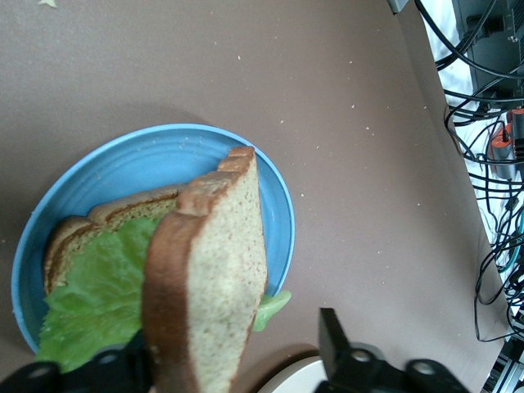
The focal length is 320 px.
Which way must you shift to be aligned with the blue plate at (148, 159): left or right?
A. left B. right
A
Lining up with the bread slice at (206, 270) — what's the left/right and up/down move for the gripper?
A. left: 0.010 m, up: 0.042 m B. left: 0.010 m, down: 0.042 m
A
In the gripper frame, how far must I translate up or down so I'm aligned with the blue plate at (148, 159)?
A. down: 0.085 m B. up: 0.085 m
B
